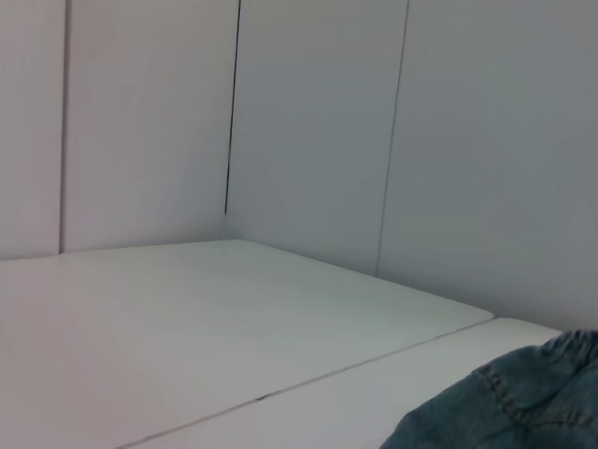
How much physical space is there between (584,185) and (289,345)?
464 mm

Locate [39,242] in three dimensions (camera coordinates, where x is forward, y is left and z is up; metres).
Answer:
(0.908, 0.401, -0.023)

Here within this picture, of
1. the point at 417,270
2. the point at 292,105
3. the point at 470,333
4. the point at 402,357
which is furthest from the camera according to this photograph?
the point at 292,105

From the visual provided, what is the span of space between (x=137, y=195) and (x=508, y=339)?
672mm

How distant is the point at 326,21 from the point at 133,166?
431 millimetres

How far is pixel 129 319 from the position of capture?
0.648 metres

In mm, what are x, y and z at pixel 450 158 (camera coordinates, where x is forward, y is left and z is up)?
(884, -244, 108)

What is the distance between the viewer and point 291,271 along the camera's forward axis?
93.8 cm

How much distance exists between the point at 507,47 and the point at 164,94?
0.585 m

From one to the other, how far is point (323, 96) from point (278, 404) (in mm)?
689

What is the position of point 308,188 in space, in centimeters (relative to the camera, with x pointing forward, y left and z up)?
(107.3, -2.9, 7.5)

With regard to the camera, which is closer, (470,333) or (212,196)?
(470,333)

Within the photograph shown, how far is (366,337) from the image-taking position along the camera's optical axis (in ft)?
2.122

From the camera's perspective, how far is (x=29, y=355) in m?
0.530

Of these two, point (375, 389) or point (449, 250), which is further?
point (449, 250)

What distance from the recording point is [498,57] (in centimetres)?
83.0

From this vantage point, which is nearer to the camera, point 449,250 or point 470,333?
point 470,333

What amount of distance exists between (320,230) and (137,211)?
0.336 m

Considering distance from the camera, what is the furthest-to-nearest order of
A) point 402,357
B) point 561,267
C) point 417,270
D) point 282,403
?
point 417,270 → point 561,267 → point 402,357 → point 282,403

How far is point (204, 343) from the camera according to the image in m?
0.590

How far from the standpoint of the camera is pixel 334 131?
3.365 feet

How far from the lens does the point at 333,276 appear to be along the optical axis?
93.1cm

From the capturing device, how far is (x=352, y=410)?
0.469 m
